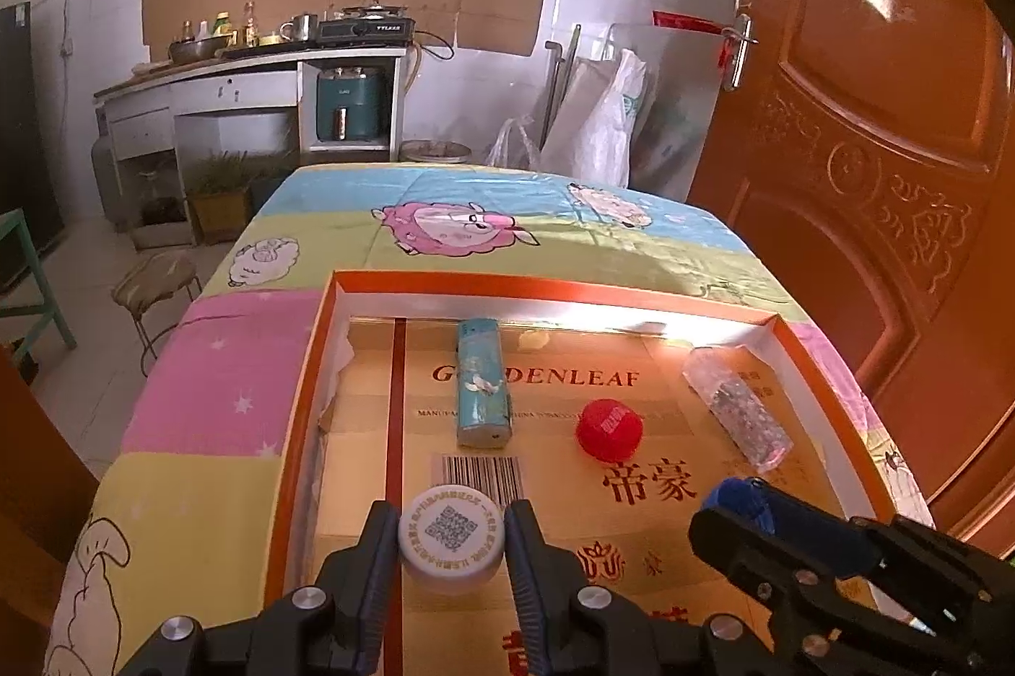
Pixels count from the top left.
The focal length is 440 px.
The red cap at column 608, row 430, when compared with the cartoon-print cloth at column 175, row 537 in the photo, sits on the right.
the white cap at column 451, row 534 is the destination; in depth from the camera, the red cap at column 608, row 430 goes closer
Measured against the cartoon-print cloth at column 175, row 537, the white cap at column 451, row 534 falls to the right in the image.
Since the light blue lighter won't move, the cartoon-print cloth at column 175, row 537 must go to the right in the image to meet it.
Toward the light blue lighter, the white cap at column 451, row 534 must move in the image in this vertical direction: up.
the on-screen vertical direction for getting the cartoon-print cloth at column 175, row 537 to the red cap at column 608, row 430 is up
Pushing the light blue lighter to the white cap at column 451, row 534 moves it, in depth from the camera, closer
